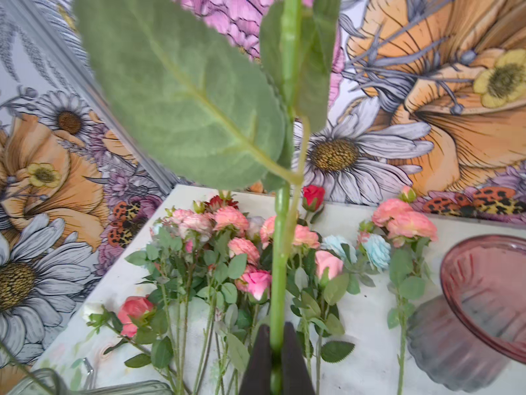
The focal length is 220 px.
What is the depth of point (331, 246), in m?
0.414
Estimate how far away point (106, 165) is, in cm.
66.1
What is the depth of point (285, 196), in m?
0.069
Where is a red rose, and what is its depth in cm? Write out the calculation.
Position in the image: (314, 192)
Opposite edges: (313, 185), (313, 211)
Apparent span = 211 - 185 = 26 px
Real span ≈ 6.0 cm
Depth = focal length * real span / apparent span = 220 * 6.0 / 26 = 50.8 cm
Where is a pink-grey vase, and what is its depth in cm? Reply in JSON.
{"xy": [515, 309], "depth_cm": 18.1}
